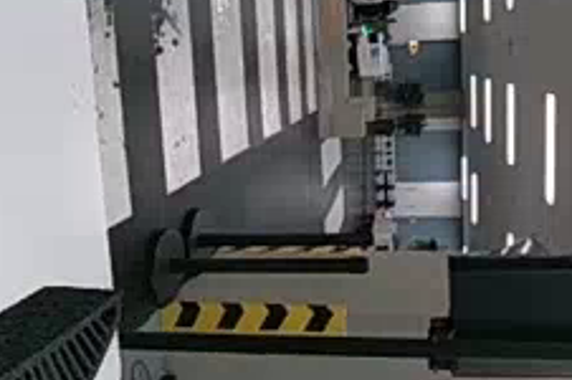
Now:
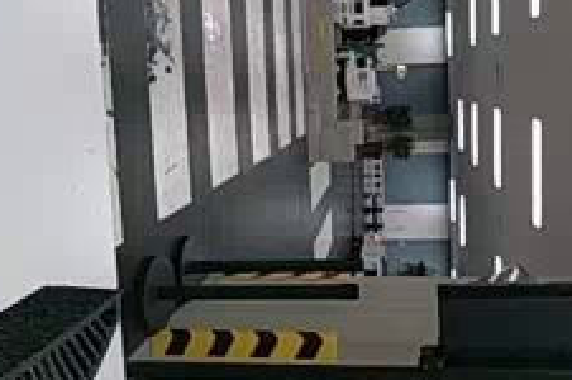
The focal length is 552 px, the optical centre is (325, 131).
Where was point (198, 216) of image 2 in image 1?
[208, 190]
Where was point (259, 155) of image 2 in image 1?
[269, 130]
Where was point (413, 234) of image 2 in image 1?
[425, 211]
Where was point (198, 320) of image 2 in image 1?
[208, 293]
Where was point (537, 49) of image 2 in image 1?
[554, 22]
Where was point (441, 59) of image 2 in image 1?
[454, 35]
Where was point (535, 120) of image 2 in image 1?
[549, 95]
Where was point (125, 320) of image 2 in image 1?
[134, 292]
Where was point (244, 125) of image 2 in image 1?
[254, 99]
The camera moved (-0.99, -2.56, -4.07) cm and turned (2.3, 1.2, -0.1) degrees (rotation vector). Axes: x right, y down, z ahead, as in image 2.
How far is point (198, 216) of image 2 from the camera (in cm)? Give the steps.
Same point in image 1: (208, 190)
Lens distortion: small
Without the rotation = (208, 190) rotated by (-2.3, -1.2, 0.1) degrees = (195, 213)
Shift in x = 195 - 198 = -3 px, too small to triangulate
Depth by eye ≈ 296.7 cm
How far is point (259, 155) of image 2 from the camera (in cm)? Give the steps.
Same point in image 1: (269, 130)
Lens distortion: small
Without the rotation = (269, 130) rotated by (-2.3, -1.2, 0.1) degrees = (257, 152)
Shift in y = 152 - 155 = -3 px, too small to triangulate
Depth by eye ≈ 430.1 cm
